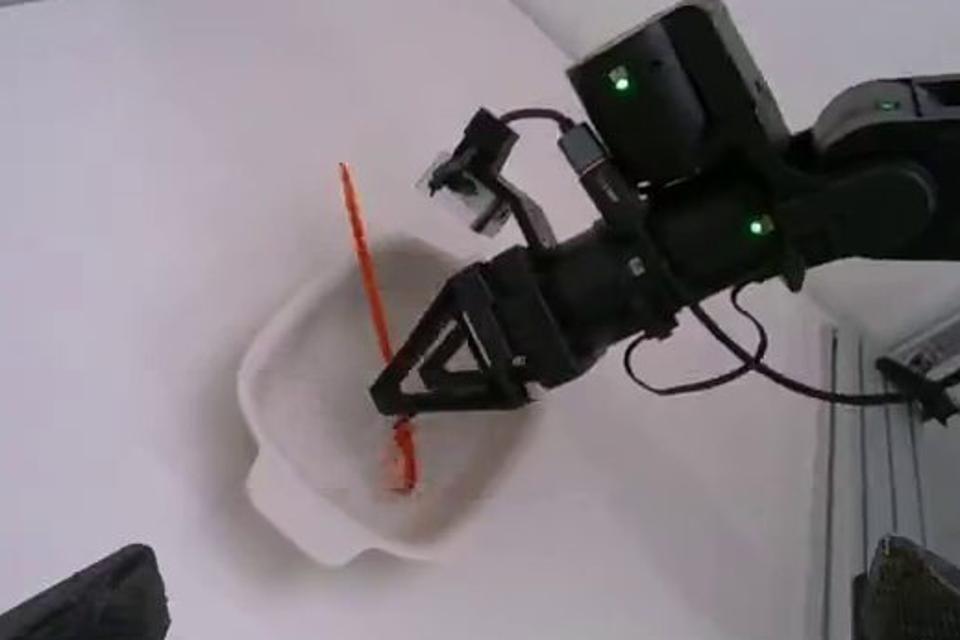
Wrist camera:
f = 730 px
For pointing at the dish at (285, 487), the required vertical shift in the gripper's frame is down.
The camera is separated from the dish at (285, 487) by 0.308 m.
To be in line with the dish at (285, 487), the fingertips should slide 0.098 m to the left.
